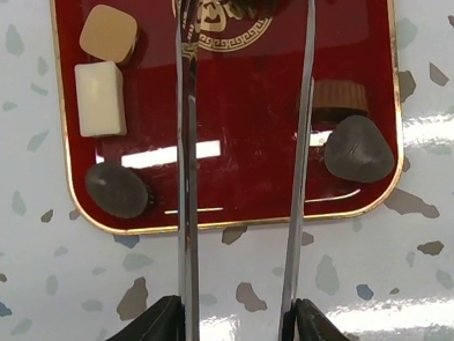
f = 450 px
Estimate the brown cube at [109, 37]'s real width, not how big it looks in the image. Answer in mm.
Approx. 29 mm
Find the distance between the red tray and the camera. Answer in mm.
Approx. 236 mm
Find the depth of the brown cube at [109, 37]. Answer in mm.
Approx. 229 mm
